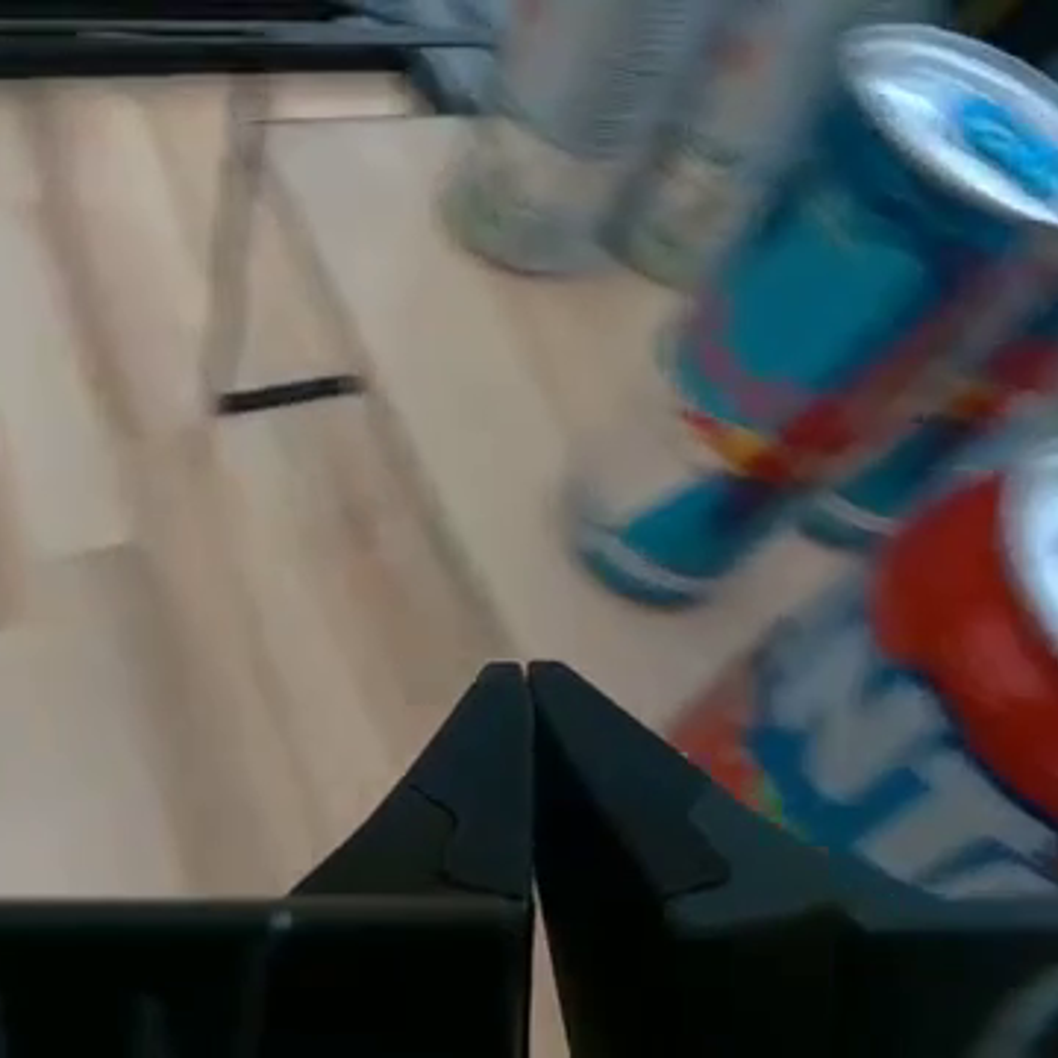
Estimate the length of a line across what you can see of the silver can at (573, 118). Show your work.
Real size ≈ 4.7 cm
Edges: (490, 85), (641, 145)
Size in pixels = sqrt((641 - 490)^2 + (145 - 85)^2) = 162 px
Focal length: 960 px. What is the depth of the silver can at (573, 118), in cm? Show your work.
Distance = focal length * real size / size in pixels = 960 * 4.7 / 162 = 27.9 cm
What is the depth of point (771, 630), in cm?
26.3
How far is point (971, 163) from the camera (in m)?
0.156
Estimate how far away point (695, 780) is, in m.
0.075
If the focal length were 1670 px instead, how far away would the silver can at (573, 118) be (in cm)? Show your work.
Distance = focal length * real size / size in pixels = 1670 * 4.7 / 162 = 48.5 cm
